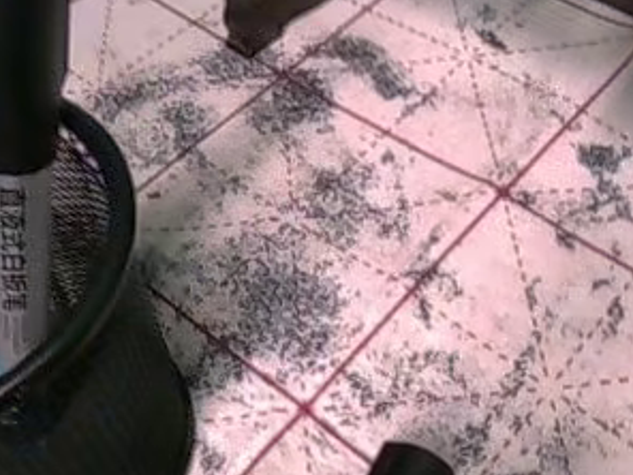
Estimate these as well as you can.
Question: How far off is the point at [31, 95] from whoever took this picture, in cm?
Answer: Approximately 15.4 cm.

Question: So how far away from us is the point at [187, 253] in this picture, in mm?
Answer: Estimated at 267 mm.

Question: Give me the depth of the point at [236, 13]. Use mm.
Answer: It's about 310 mm away.

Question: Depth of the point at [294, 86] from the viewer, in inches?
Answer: Around 12.2 in.

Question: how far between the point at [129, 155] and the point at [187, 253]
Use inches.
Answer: Straight line: 1.9 in.

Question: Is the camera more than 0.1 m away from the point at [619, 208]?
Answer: Yes

